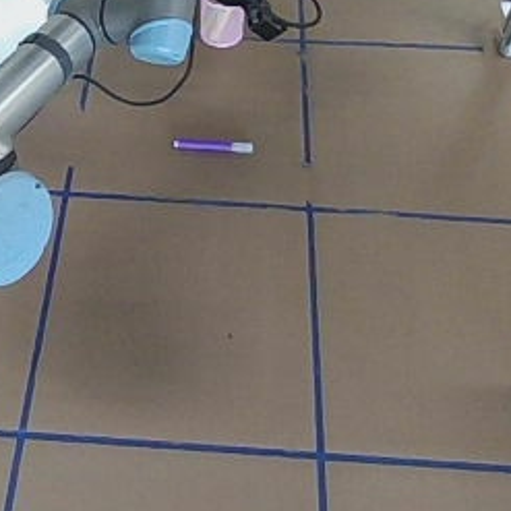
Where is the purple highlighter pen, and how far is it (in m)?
(203, 145), 1.307 m
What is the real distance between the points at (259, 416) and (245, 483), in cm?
9.2
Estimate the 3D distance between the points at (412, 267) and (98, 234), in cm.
49.3
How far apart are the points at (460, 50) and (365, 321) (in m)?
0.634
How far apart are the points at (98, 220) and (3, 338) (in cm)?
24.5
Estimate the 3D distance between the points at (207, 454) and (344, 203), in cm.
47.7
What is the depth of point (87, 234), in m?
1.216
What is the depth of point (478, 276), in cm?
117.0
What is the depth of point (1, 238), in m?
0.728
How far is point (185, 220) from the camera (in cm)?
122.9
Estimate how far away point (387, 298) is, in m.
1.149
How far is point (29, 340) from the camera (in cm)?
110.8
